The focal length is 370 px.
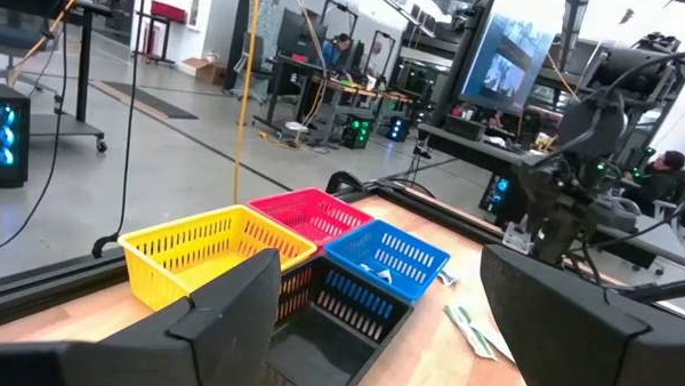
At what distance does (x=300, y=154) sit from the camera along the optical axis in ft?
12.064

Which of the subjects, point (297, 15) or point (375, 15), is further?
point (375, 15)

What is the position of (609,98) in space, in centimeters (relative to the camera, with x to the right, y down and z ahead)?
(30.0, -10.6, 41.1)

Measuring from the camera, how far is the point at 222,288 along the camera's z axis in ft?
0.256

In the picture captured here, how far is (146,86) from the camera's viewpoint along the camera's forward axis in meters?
4.138

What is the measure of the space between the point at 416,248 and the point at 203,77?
5.042 metres

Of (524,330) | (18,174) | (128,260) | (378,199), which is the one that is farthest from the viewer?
(18,174)

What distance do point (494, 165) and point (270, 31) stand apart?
9.987 ft

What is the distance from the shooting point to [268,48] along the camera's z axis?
3560mm

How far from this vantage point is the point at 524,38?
47.98 inches

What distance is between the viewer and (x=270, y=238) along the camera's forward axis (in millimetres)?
407

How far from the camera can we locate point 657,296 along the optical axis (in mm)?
612

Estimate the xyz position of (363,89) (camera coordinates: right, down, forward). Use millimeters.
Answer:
(229, -1116, 4001)

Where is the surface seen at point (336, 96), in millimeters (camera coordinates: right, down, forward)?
(-66, -1021, 3926)

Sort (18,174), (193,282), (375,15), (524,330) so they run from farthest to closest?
(375,15)
(18,174)
(193,282)
(524,330)

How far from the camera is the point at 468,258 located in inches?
25.07

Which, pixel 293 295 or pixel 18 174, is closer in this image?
pixel 293 295

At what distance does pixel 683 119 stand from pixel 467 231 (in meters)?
3.682

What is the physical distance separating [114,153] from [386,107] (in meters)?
3.110

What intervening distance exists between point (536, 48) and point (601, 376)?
1530 millimetres

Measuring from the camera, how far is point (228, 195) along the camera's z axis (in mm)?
2340

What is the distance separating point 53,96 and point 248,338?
351.0cm

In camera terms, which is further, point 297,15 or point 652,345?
point 297,15
